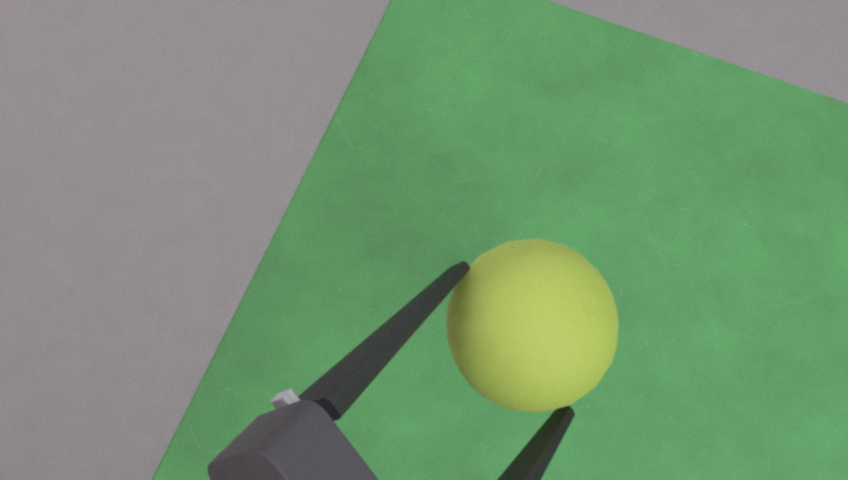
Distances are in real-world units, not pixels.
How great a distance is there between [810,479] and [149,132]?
1236mm

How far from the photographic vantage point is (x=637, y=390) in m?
0.603

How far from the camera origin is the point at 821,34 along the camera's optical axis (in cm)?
166.6

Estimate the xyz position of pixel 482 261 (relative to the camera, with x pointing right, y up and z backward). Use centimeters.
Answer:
(2.6, -1.0, -47.3)

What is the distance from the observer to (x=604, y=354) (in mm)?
464

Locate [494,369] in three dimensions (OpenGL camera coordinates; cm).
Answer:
(3.1, -5.6, -45.6)

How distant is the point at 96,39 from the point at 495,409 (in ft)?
4.172

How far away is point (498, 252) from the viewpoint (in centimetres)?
47.4

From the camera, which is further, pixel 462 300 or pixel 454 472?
pixel 454 472

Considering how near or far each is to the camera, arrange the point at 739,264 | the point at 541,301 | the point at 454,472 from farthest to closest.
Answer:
the point at 739,264 > the point at 454,472 > the point at 541,301

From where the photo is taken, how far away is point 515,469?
0.462m

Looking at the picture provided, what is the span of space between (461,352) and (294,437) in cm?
11.8

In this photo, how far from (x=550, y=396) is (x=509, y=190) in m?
0.213

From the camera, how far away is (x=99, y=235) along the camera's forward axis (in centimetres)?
154.1

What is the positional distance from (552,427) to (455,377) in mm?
136

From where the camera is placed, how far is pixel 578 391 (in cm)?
46.5

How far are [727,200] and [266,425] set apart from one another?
0.370 metres

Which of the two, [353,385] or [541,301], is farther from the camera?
[541,301]

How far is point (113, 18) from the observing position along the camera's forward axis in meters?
1.677

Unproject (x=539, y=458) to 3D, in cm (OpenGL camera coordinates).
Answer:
(5.0, -9.5, -45.7)

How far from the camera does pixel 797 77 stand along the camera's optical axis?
1.637 metres

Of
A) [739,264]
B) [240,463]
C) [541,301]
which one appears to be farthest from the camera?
[739,264]
